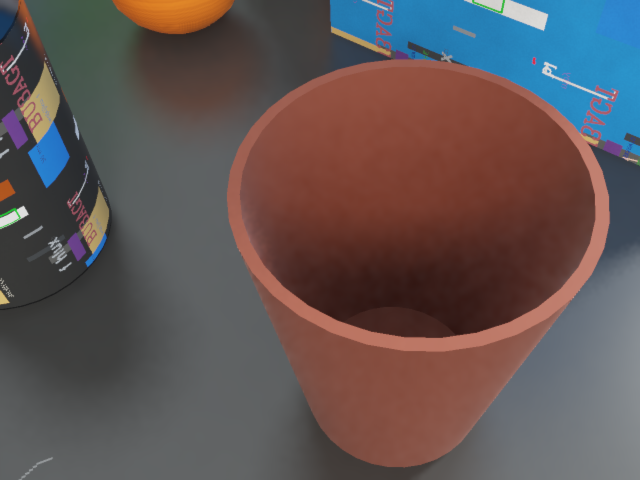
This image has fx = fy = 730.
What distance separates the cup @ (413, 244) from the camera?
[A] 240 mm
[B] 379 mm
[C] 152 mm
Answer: A
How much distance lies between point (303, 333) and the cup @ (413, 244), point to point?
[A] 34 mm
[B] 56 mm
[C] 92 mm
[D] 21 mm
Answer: C
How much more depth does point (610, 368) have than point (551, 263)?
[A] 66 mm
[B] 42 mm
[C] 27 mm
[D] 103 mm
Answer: A
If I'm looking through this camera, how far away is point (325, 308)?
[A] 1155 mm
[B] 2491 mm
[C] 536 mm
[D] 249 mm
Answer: D
